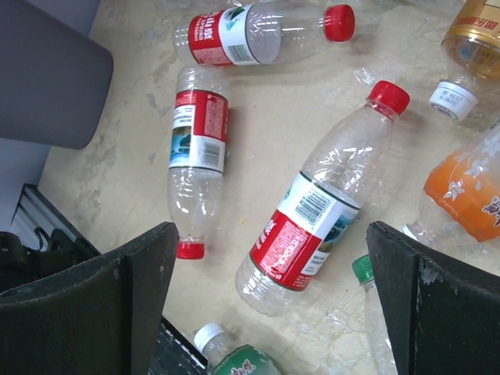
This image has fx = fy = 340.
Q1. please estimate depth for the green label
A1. Around 312 millimetres.

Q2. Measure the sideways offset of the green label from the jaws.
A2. From here, 18 millimetres to the left.

